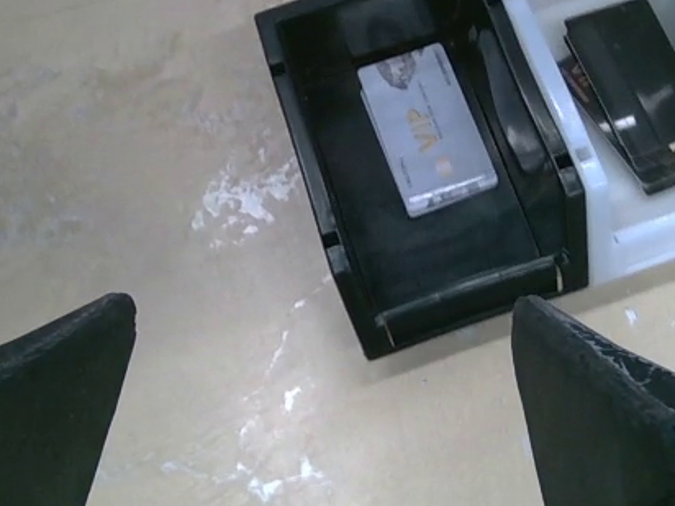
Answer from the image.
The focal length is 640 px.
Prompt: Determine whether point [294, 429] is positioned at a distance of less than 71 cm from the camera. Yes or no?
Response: Yes.

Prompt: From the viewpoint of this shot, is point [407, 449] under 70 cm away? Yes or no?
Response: Yes.

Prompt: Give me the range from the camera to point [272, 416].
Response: 35.9 cm.

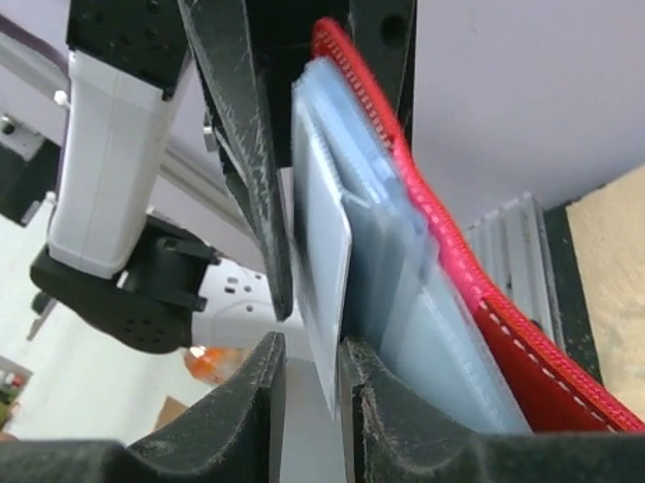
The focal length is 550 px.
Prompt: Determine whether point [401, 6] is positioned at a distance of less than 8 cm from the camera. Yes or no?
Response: No.

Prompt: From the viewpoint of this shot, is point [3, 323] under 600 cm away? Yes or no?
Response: Yes.

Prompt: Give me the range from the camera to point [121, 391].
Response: 271.3 cm.

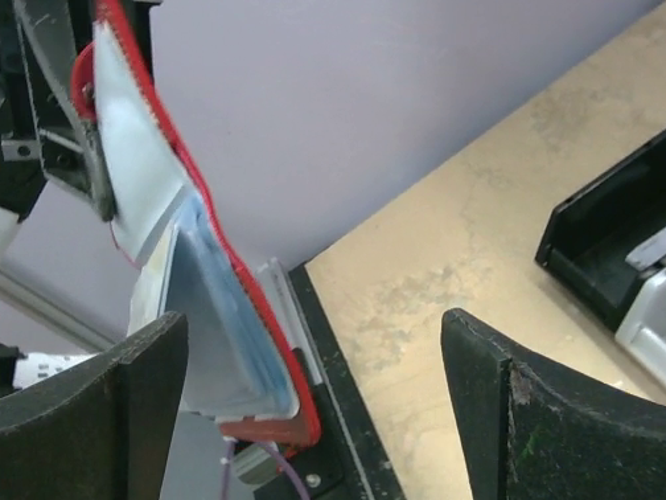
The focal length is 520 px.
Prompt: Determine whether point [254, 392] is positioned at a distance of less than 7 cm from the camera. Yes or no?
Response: No.

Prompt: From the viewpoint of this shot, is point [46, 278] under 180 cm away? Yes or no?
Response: Yes.

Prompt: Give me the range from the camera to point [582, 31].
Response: 76.6 cm.

